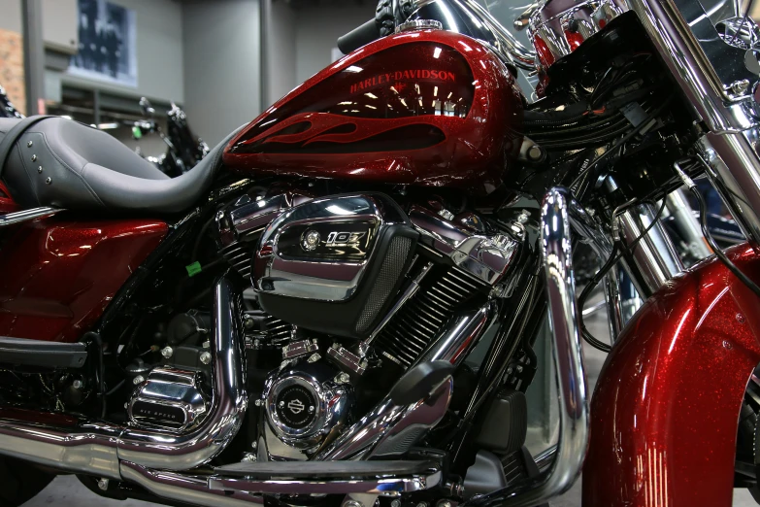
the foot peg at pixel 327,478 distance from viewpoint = 1120 mm
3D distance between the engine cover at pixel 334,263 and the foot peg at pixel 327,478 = 281 mm
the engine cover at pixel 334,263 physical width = 226 mm
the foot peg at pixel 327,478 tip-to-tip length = 298 mm
